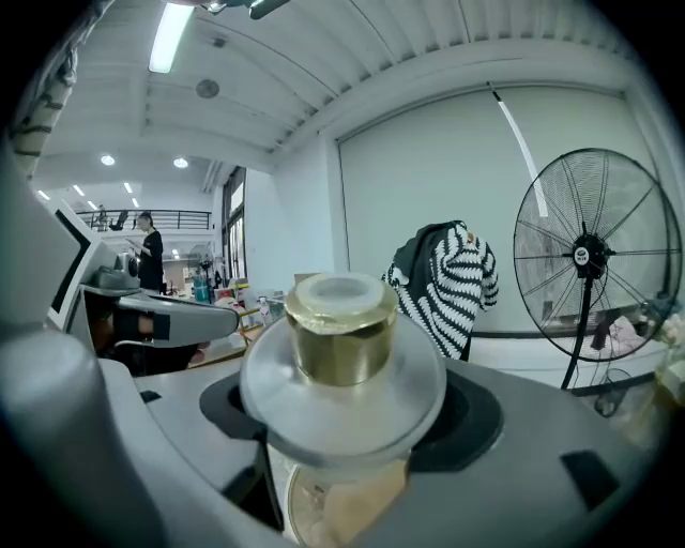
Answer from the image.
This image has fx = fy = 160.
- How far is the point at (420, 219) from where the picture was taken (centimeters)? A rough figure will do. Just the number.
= 126
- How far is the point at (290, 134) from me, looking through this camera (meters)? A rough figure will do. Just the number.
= 1.59
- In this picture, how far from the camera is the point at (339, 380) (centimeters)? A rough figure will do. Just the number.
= 6
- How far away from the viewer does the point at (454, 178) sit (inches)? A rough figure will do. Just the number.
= 42
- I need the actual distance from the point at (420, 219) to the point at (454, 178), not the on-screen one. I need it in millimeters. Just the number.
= 464
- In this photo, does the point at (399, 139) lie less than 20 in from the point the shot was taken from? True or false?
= False
